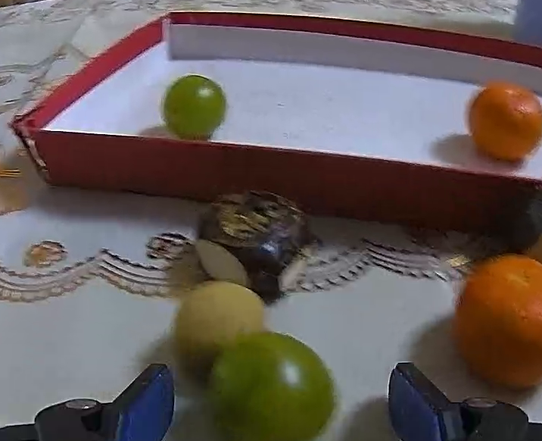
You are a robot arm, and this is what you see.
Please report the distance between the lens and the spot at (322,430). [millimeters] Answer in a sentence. I'd estimate 142 millimetres.
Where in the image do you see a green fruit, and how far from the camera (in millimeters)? (272,393), 137 millimetres
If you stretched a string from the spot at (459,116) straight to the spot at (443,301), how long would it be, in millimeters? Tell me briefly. roughly 165 millimetres
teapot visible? No
